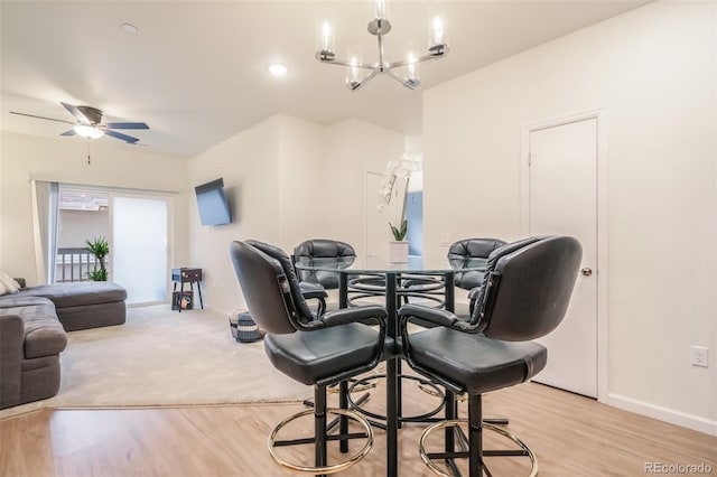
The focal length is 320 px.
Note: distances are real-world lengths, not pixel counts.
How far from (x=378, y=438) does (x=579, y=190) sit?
88.8 inches

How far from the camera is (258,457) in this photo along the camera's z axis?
1.72 meters

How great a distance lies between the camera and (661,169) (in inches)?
82.6

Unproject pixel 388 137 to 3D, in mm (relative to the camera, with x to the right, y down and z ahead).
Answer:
(440, -1503, 4742)

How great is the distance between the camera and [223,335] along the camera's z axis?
157 inches

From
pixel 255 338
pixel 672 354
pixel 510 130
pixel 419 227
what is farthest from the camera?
pixel 419 227

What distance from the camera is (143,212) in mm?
6004

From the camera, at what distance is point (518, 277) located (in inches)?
41.1

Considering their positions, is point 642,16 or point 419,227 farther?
point 419,227

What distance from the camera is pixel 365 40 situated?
256 centimetres

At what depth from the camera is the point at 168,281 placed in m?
6.18

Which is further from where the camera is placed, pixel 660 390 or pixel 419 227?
pixel 419 227

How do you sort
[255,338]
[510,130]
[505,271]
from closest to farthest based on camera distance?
[505,271]
[510,130]
[255,338]

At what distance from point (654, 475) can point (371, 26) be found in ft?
8.84

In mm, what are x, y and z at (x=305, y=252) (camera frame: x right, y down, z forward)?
(-464, 122, 2791)

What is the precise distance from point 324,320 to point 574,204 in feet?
7.34

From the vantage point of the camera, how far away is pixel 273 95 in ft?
11.7

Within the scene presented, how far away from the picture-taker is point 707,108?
6.40ft

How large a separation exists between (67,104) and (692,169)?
17.6ft

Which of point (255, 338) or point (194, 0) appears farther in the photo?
point (255, 338)

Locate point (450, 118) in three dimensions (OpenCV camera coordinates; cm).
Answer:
(92, -120, 319)

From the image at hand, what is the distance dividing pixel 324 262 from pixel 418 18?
6.47 feet

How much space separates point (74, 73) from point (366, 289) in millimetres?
3472
